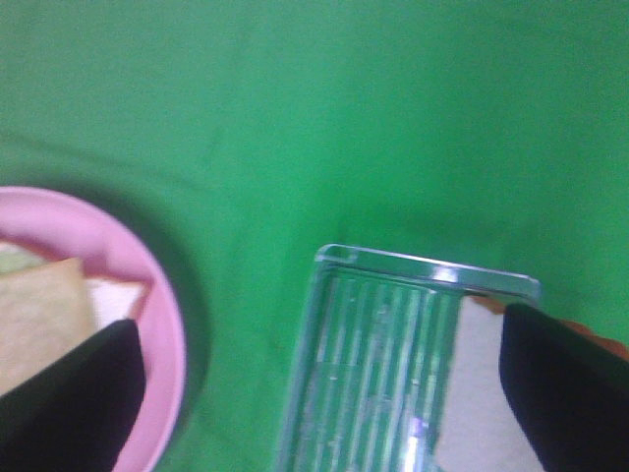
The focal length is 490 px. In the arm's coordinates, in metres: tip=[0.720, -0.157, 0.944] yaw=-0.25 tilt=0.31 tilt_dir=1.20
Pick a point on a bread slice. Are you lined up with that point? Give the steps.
Bread slice: pixel (46, 319)
Spot straight below the gripper: (294, 245)
Offset right in the picture ≈ -0.146 m
Offset up in the picture ≈ -0.039 m
Picture right, in the arm's axes = (cos(yaw), sin(yaw)) = (cos(-0.25), sin(-0.25)) = (0.969, -0.247)
Picture up, in the arm's axes = (-sin(yaw), cos(yaw)) = (0.247, 0.969)
Move = offset right * picture right + offset up * picture up = -0.146 * (0.969, -0.247) + (-0.039) * (0.247, 0.969) = (-0.151, -0.002) m
Goal = tip + move = (0.720, -0.157) + (-0.151, -0.002) = (0.569, -0.159) m
Distance to move = sqrt((-0.151)^2 + (-0.002)^2) = 0.151 m
Lined up (within 0.02 m)? 0.151 >= 0.02, so no
